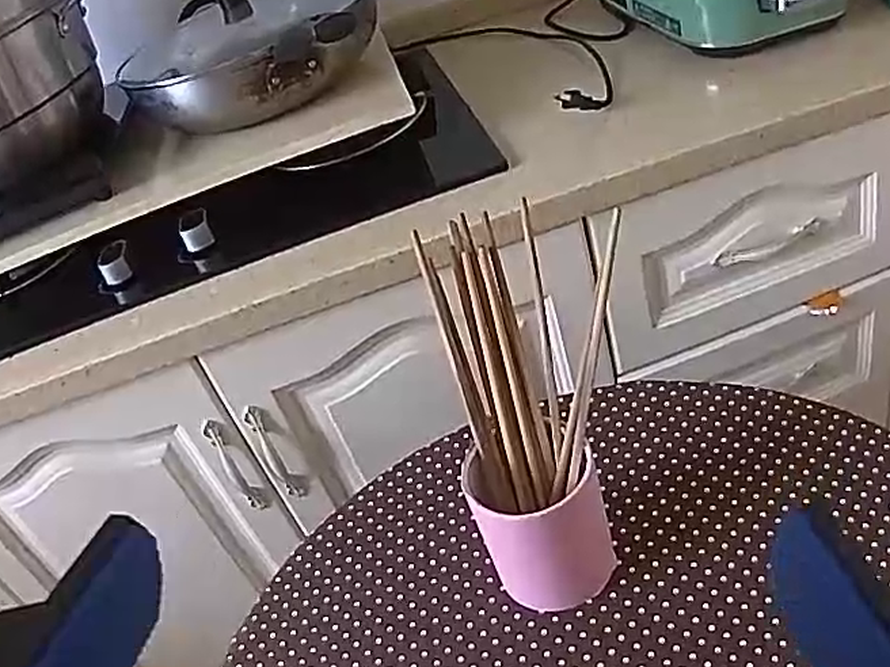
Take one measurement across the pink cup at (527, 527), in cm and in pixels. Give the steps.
True size ≈ 7.4 cm
Endpoints: (483, 538), (603, 511)
Size in pixels = √((603 − 483)² + (538 − 511)²) = 123 px
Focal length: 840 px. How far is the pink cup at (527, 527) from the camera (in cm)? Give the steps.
Depth = focal length × true size / size in pixels = 840 × 7.4 / 123 = 50.5 cm
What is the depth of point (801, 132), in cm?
79.5
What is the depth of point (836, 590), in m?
0.093
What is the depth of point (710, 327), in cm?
91.7
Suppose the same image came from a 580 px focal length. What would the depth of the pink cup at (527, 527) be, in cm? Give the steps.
Depth = focal length × true size / size in pixels = 580 × 7.4 / 123 = 34.9 cm
